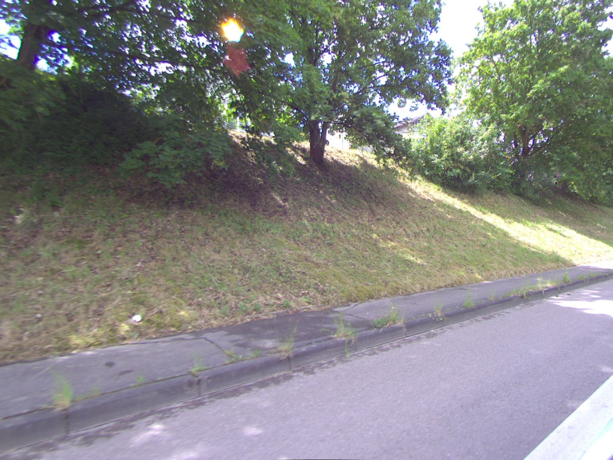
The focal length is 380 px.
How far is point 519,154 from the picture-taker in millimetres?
26885

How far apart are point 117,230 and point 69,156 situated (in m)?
3.08

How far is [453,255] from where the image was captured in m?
10.7

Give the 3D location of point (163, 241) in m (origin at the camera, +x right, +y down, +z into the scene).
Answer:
(-2.58, 0.20, 7.02)

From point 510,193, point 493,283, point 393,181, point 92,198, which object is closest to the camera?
point 92,198

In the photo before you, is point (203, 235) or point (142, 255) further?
point (203, 235)

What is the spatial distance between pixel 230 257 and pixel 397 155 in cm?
888

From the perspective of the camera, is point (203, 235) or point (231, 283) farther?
point (203, 235)

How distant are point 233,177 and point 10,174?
17.5ft

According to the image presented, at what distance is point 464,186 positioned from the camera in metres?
20.3

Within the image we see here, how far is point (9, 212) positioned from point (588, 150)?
35572 mm

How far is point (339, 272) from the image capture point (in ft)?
25.2

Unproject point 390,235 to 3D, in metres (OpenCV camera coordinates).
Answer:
(2.52, 0.16, 11.24)

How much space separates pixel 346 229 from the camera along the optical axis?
10.6m

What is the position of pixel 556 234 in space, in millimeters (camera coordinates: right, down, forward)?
(12137, 212, 17999)

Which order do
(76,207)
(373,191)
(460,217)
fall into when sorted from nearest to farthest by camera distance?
(76,207)
(373,191)
(460,217)

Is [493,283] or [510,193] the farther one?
[510,193]

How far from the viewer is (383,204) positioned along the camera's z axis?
13.8 metres

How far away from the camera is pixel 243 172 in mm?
12116

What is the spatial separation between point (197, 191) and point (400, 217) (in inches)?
277

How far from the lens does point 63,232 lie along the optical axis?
650 centimetres

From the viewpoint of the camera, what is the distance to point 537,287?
849 cm

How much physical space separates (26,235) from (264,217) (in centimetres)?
476
